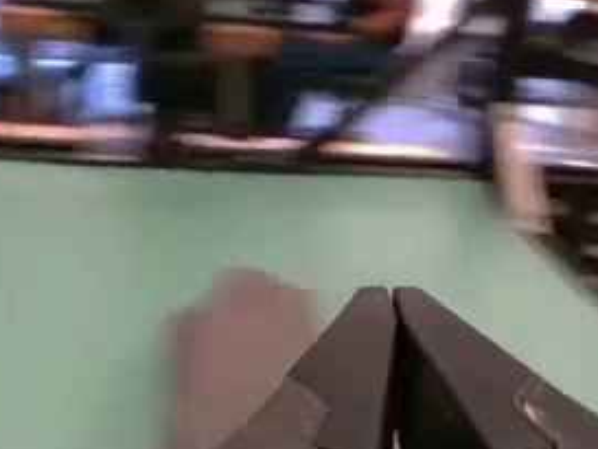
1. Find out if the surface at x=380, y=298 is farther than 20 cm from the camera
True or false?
False.
